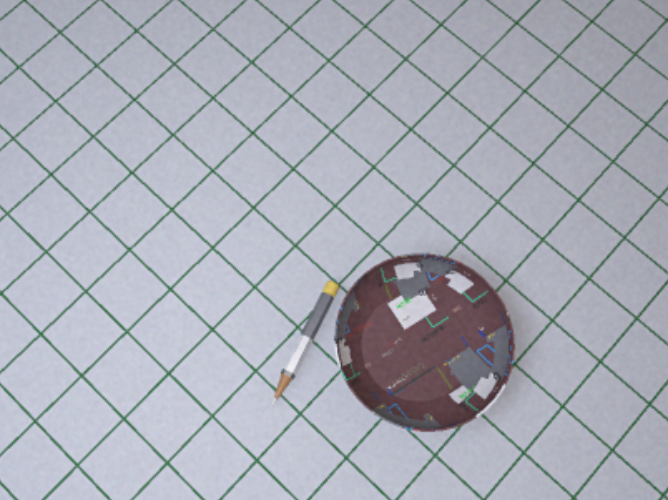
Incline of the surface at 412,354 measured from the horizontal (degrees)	0 degrees
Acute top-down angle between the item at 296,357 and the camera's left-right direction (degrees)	64 degrees
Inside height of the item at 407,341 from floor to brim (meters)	0.029 m
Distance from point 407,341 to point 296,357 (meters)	0.078 m
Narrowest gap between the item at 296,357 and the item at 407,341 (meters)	0.019 m
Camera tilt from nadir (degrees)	18 degrees
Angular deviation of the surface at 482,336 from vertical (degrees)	46 degrees
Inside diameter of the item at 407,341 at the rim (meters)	0.114 m
